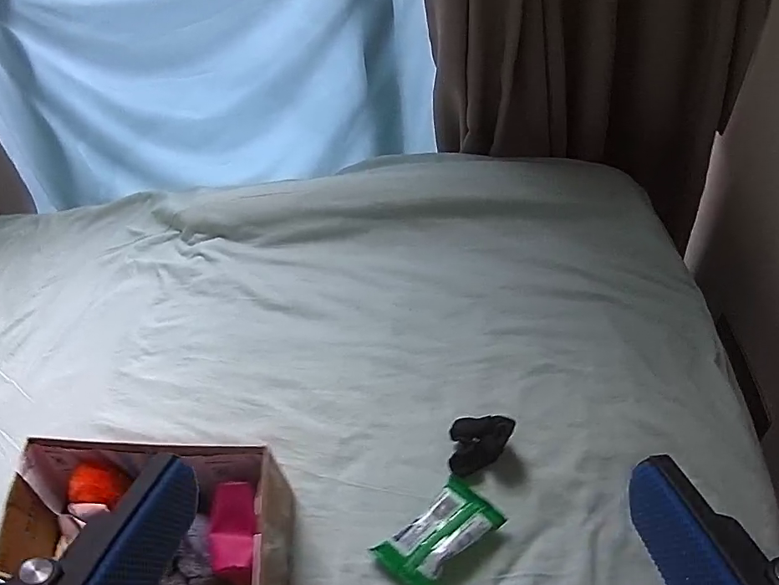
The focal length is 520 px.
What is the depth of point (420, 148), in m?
1.131
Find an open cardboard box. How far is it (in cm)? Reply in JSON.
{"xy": [280, 521], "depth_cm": 44.9}
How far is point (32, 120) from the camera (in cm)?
101.4
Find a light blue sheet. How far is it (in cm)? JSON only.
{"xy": [209, 44], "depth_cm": 92.5}
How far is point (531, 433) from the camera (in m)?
0.539
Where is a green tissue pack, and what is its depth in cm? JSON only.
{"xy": [439, 538], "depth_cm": 44.3}
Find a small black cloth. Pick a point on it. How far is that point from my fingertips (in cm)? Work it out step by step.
Where the fingertips would meet: pixel (414, 455), depth ≈ 12.9 cm
Small black cloth: pixel (481, 439), depth ≈ 51.1 cm
Forward = object depth - fingertip depth = 51.1 - 12.9 = 38.2 cm
Right of the fingertips ≈ 7.1 cm
Down from the fingertips ≈ 9.1 cm
Straight-line distance = √(forward² + right² + down²) = √(38.2² + 7.1² + 9.1²) = 39.9 cm
